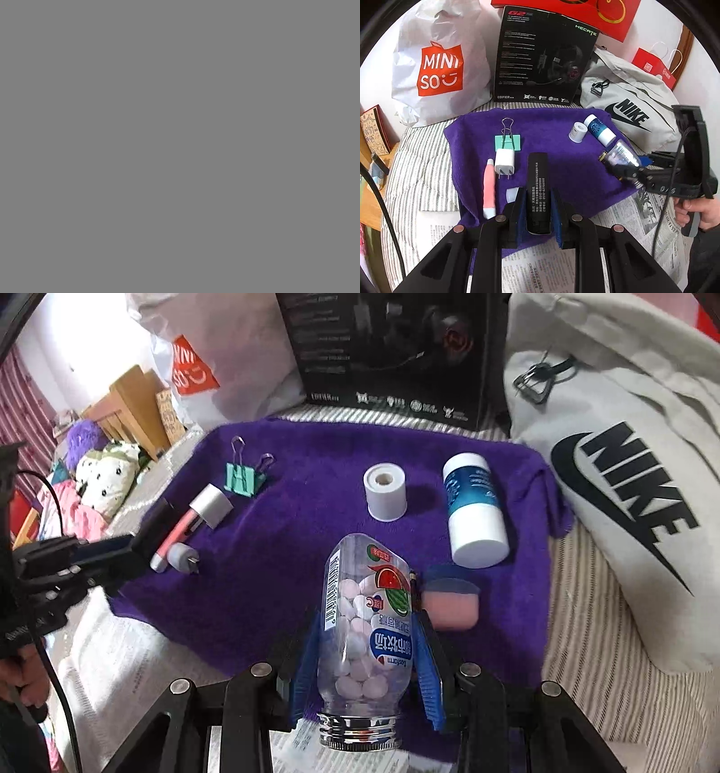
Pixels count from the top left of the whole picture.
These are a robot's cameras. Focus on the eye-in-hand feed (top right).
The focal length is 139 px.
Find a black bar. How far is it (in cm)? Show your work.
Location: (537, 192)
Opposite edges: (527, 193), (550, 193)
Size in the image = 550 - 527 = 23 px
Real size ≈ 2.0 cm
Distance from the camera = focal length * real size / size in the image = 139 * 2.0 / 23 = 12.1 cm
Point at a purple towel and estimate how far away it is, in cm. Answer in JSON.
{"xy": [558, 158], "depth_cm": 23.8}
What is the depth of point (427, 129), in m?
0.22
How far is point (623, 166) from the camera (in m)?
0.18
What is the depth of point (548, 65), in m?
0.26
